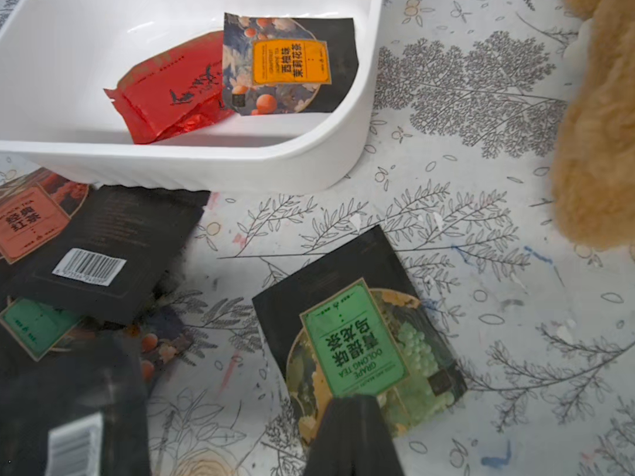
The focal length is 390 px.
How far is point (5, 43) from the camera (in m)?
0.253
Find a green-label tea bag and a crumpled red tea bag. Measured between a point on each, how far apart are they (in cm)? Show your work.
Green-label tea bag: at (355, 341), depth ≈ 19.3 cm
Crumpled red tea bag: at (173, 96), depth ≈ 24.7 cm
Gap in the image plane ≈ 16.8 cm
Depth gap = 24.7 - 19.3 = 5.4 cm
Distance = sqrt(gap in the image plane^2 + depth gap^2) = sqrt(16.8^2 + 5.4^2) = 17.6 cm
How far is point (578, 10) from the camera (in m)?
0.248
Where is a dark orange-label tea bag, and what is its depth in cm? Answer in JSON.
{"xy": [291, 64], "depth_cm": 25.7}
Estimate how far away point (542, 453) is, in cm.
16.5
